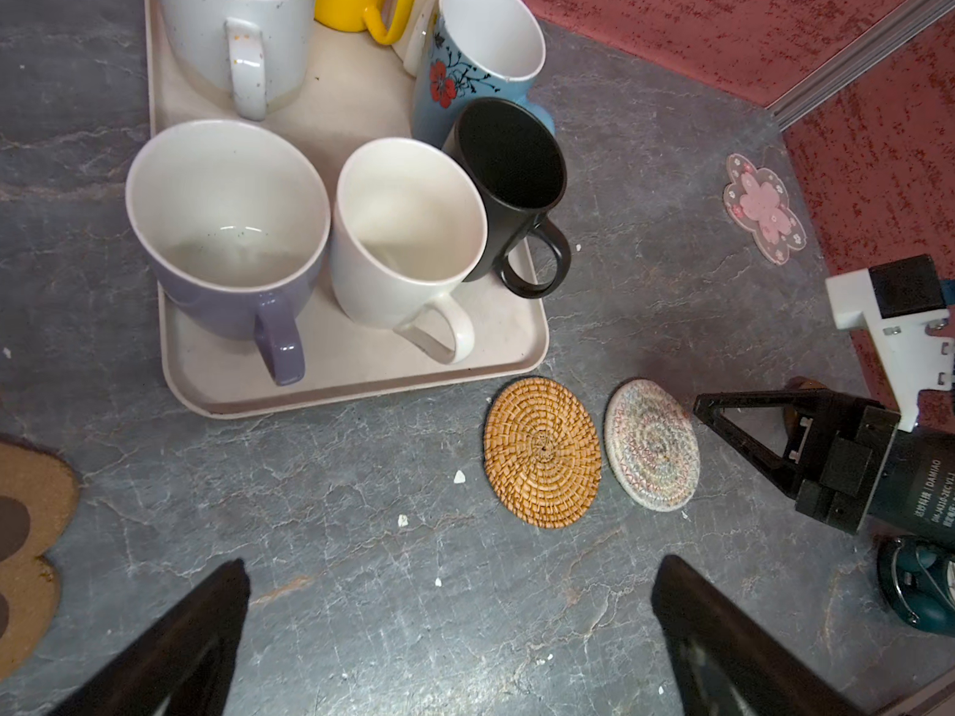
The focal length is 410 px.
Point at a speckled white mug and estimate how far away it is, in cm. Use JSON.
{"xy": [237, 31], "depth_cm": 22.5}
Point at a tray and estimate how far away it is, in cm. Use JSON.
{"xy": [351, 105], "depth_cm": 34.4}
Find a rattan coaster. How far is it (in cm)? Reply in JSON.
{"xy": [543, 454], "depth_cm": 32.1}
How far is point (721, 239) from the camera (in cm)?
50.6
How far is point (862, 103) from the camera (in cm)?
61.1
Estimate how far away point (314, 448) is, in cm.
26.3
